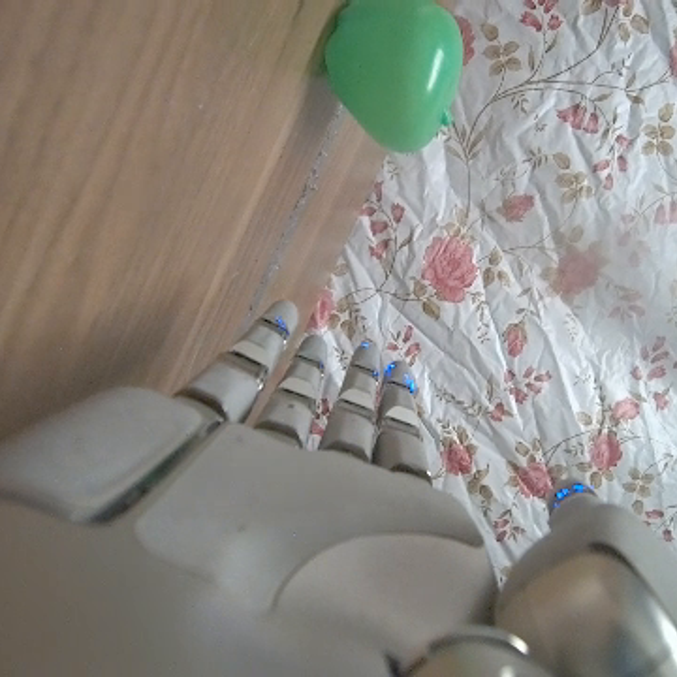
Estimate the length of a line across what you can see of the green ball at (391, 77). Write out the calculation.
Real span ≈ 7.6 cm
Opposite edges: (322, 77), (459, 77)
Span in pixels = 459 - 322 = 137 px
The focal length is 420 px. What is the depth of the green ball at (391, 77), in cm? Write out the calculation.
Distance from the camera = focal length * real span / span in pixels = 420 * 7.6 / 137 = 23.3 cm
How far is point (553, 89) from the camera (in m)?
0.538
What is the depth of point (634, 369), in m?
0.590
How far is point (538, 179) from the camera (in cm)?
55.5
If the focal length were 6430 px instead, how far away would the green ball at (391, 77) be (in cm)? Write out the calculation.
Distance from the camera = focal length * real span / span in pixels = 6430 * 7.6 / 137 = 356.7 cm
